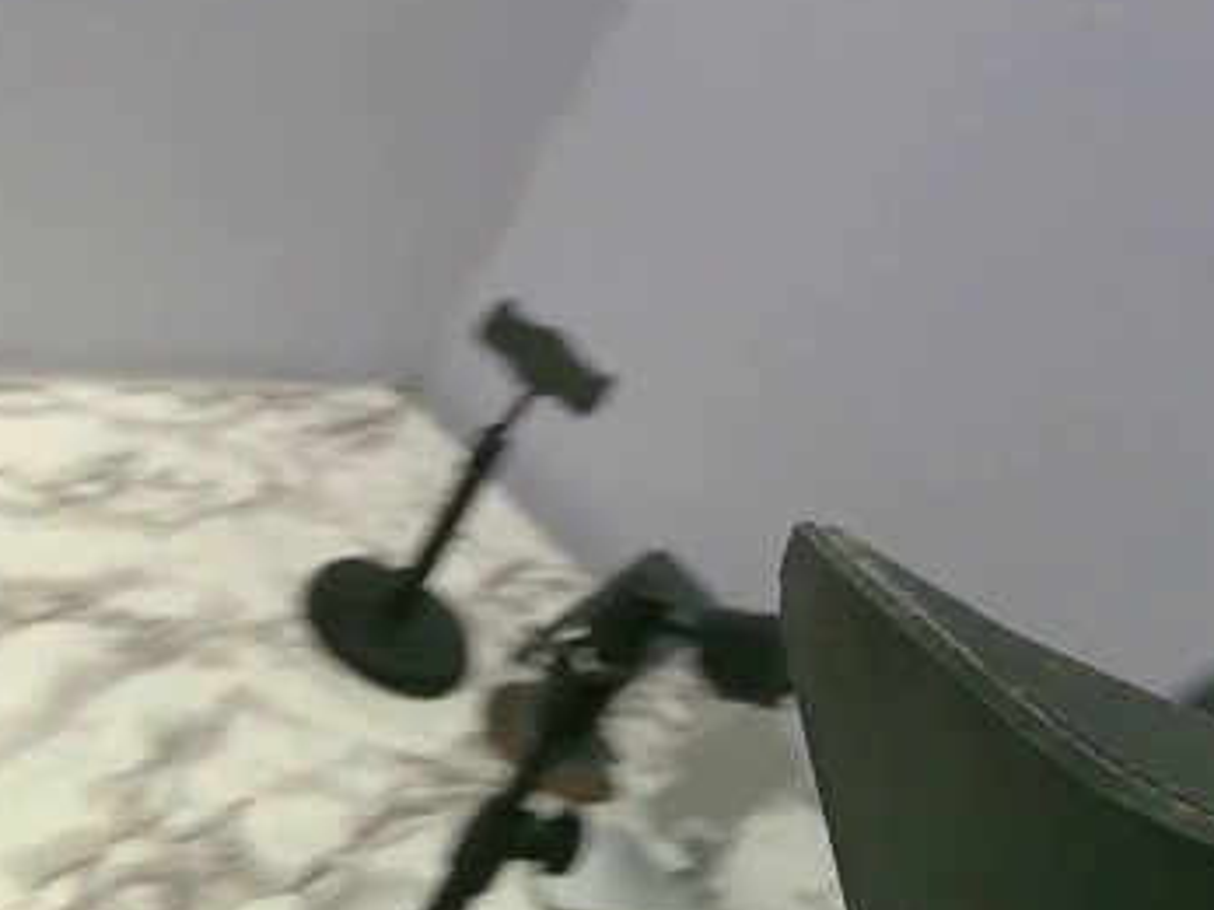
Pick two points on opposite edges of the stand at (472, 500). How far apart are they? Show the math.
True size ≈ 22.7 cm
Edges: (358, 674), (573, 347)
Size in pixels = √((573 − 358)² + (674 − 347)²) = 391 px
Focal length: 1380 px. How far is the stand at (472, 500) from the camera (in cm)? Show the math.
Depth = focal length × true size / size in pixels = 1380 × 22.7 / 391 = 80.1 cm
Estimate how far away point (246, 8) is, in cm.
84.4
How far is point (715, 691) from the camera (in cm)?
44.0
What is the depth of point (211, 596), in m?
0.793
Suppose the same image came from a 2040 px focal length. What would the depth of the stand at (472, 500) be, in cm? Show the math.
Depth = focal length × true size / size in pixels = 2040 × 22.7 / 391 = 118.4 cm
